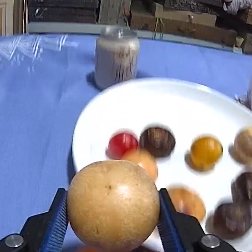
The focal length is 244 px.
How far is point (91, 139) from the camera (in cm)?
25.5
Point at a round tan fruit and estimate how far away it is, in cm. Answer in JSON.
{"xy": [113, 205], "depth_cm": 9.5}
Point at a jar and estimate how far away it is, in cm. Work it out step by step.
Location: (117, 57)
Edge pixels: (95, 57), (138, 58)
Size in pixels = √((138 - 95)² + (58 - 57)²) = 43 px
True size ≈ 6.2 cm
Distance from the camera = focal length · true size / size in pixels = 244 · 6.2 / 43 = 35.2 cm
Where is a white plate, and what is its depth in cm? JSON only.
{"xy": [111, 108], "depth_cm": 29.5}
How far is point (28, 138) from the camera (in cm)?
28.2
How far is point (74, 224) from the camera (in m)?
0.10
